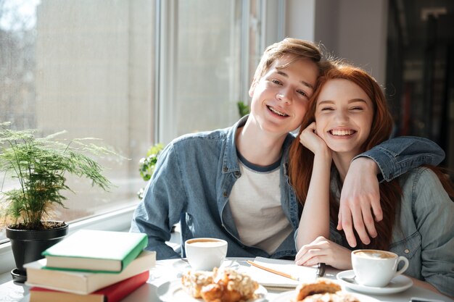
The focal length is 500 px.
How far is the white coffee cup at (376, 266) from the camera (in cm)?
105.6
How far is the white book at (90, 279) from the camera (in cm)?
92.2
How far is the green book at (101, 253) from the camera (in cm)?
93.8
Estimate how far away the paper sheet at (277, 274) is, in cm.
116.6
